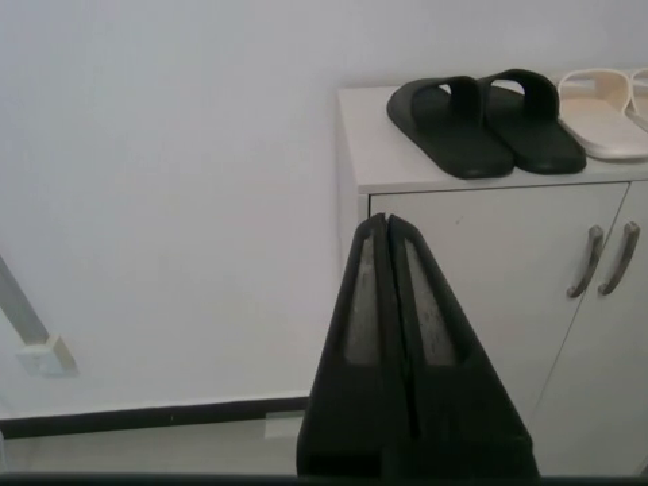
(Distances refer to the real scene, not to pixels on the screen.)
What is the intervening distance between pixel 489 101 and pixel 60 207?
1.560ft

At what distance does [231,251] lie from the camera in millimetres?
566

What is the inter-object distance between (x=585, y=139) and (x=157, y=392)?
686 millimetres

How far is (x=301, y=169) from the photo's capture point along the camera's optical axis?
50.7cm

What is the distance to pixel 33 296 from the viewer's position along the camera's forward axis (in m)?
0.59

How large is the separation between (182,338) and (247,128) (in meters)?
0.33

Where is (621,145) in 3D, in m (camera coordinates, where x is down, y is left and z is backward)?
(-0.070, -0.213, -0.300)

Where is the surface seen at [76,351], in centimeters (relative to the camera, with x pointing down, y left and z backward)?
(15.8, 35.8, -65.1)

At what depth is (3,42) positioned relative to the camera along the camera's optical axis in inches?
16.77

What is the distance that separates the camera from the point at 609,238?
32.2cm

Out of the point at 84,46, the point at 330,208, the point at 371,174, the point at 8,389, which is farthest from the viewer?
the point at 8,389

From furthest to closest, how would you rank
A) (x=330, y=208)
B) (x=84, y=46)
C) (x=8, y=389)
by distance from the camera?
(x=8, y=389), (x=330, y=208), (x=84, y=46)

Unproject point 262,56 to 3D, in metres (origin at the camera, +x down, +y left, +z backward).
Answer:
(-0.186, 0.061, -0.442)

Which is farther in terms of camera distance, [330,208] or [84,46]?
[330,208]

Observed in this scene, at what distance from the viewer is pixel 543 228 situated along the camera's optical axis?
31.0cm

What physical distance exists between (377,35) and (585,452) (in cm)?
56.5

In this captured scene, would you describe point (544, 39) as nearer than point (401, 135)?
No

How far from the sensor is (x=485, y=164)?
0.916 feet

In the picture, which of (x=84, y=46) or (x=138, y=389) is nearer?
(x=84, y=46)

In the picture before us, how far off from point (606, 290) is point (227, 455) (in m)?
0.62

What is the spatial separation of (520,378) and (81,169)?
0.51 metres

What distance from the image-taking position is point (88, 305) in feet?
1.98

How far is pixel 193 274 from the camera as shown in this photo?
584 mm
